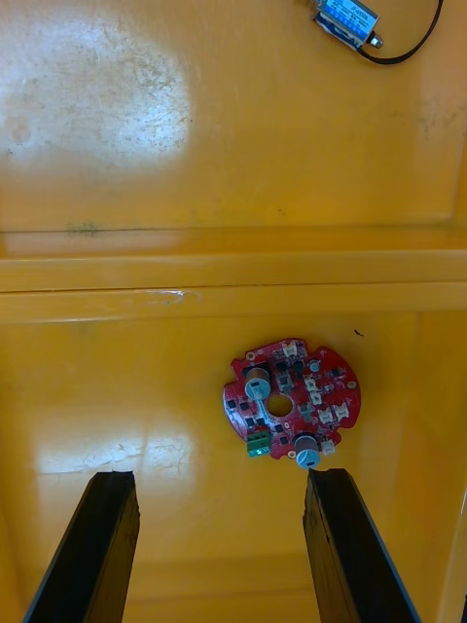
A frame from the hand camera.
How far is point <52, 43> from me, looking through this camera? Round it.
The camera is 20 cm from point <52, 43>.
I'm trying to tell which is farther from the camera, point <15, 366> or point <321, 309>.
That's point <15, 366>.
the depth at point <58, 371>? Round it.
It's 25 cm away.
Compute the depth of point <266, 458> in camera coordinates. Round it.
The camera is 28 cm from point <266, 458>.
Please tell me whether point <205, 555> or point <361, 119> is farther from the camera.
My answer is point <205, 555>.
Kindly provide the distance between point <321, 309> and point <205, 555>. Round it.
They're about 25 cm apart.
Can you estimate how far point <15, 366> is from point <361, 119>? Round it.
26 cm
